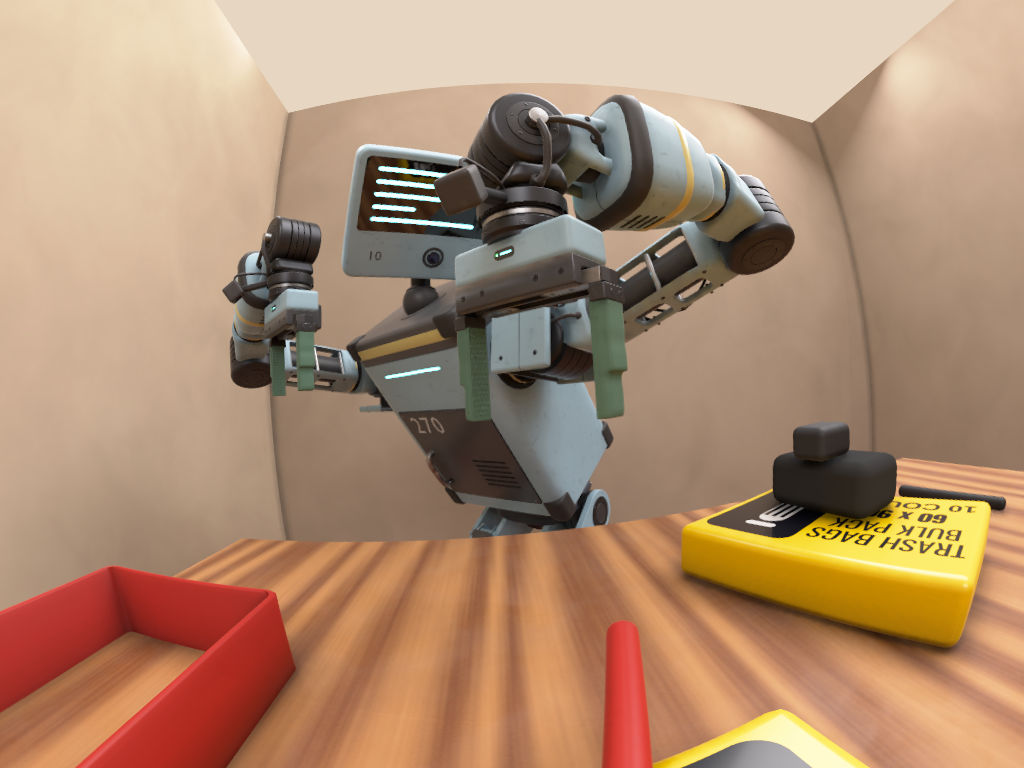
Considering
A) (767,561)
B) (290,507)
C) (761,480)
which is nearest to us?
(767,561)

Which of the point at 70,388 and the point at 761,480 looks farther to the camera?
the point at 761,480

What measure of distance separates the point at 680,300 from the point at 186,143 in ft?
4.757

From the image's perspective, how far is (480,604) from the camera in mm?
337

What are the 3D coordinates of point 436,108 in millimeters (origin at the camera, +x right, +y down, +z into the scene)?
(-342, -1249, 1660)

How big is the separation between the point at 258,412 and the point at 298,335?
1.227m

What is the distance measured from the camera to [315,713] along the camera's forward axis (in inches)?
7.09

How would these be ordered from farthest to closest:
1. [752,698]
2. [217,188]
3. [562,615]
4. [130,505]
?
[217,188], [130,505], [562,615], [752,698]

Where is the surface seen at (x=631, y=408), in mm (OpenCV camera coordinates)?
(470, 96, 1649)

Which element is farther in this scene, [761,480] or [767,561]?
[761,480]

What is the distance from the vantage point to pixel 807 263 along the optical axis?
5.658 ft

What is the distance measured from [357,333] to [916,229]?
2540mm

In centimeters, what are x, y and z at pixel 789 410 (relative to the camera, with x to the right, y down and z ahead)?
(126.9, 12.1, 168.8)

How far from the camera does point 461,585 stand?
14.97 inches

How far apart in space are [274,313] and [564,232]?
445 mm

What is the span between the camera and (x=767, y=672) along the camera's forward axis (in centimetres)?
18.4

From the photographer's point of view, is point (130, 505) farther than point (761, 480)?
No

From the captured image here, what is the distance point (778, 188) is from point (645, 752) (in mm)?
2369

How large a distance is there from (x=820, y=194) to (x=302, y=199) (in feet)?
8.510

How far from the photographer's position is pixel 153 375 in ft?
2.872

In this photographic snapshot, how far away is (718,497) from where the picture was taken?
1654 mm

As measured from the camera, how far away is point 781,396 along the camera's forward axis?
1.688 m

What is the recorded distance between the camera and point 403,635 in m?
0.284
